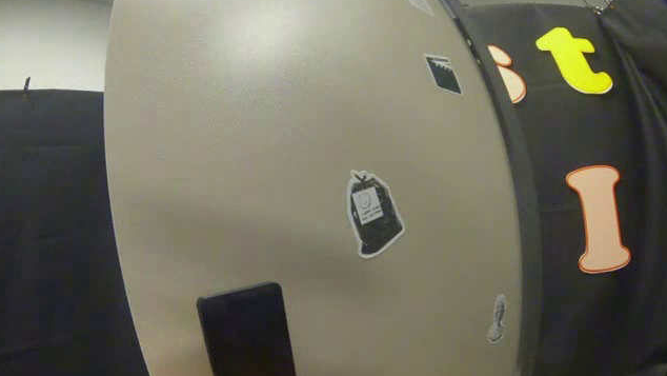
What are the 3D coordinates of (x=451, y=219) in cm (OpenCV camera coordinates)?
(8.4, 2.2, 22.7)

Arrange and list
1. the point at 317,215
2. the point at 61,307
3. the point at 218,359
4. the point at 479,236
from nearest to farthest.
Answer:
the point at 218,359, the point at 317,215, the point at 479,236, the point at 61,307

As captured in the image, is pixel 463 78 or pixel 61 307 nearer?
pixel 463 78

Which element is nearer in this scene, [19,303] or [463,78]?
[463,78]

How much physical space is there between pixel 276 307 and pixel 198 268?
0.114ft

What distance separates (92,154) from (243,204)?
1.598 m

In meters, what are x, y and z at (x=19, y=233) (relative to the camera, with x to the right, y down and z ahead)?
(-1.196, 0.111, 0.874)

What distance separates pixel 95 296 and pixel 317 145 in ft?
4.497

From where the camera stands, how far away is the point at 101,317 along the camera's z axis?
101.2 cm

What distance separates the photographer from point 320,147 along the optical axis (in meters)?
0.159

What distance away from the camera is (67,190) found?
1.129m

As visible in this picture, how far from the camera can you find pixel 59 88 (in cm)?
119.8

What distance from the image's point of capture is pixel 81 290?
99.9 cm

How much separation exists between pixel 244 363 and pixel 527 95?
101.0 centimetres

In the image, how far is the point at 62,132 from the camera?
1.204 metres

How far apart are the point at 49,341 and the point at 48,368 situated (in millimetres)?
120

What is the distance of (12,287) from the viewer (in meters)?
0.759

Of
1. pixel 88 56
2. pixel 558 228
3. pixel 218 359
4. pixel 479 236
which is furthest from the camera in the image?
pixel 88 56

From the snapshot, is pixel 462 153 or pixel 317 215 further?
pixel 462 153

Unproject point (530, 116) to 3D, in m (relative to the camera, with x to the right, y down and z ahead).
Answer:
(0.548, -0.256, 0.809)

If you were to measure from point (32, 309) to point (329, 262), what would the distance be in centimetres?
133.5

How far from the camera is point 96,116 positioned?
1.379m

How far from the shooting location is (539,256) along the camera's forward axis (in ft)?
0.994
